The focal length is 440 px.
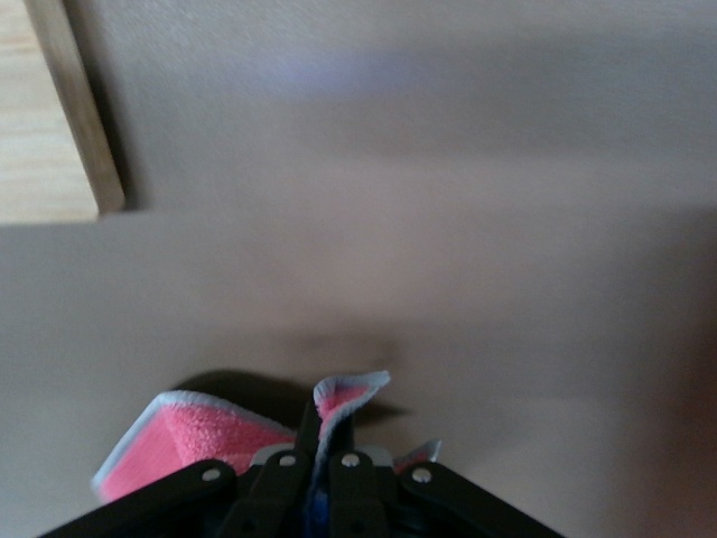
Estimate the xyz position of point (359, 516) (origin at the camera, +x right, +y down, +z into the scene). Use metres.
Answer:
(0.000, 0.051, 0.089)

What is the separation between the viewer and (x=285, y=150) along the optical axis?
0.479 feet

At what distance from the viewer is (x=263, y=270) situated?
168 mm

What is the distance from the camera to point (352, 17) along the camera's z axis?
12.6cm

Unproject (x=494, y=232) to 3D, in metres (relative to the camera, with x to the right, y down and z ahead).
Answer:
(0.047, -0.013, 0.151)

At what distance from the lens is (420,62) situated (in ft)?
0.425

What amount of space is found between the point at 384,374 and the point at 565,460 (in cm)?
9.5

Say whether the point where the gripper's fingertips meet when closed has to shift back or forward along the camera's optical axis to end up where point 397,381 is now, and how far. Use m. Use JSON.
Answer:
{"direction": "forward", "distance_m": 0.022}

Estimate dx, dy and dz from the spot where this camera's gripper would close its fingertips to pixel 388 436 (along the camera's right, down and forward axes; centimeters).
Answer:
(2.3, 1.8, 3.8)

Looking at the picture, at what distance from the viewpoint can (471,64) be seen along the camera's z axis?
0.422ft

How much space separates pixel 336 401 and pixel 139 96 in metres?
0.124

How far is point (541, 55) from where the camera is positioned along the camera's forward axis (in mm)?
126

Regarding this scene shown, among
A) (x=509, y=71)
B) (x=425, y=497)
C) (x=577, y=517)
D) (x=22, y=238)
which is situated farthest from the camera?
(x=577, y=517)

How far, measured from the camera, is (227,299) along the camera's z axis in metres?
0.176

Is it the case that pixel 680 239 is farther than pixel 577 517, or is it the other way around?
pixel 577 517

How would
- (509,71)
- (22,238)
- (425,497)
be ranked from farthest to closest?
(22,238) > (509,71) > (425,497)

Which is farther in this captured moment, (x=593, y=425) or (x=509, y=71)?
(x=593, y=425)

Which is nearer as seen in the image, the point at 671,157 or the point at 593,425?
the point at 671,157

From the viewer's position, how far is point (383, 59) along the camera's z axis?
13.1 centimetres

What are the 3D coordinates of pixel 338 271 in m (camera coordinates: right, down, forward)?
(-0.009, 0.000, 0.165)

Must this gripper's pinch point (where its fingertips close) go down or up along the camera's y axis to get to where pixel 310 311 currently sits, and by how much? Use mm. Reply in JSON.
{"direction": "up", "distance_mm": 44}

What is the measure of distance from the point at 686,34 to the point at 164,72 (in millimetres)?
155

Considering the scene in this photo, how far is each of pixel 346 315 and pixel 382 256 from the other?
0.099ft

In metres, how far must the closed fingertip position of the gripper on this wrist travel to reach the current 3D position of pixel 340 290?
0.052

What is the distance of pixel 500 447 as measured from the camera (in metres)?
0.197

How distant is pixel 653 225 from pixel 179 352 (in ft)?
0.630

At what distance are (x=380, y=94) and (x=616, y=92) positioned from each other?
0.070 meters
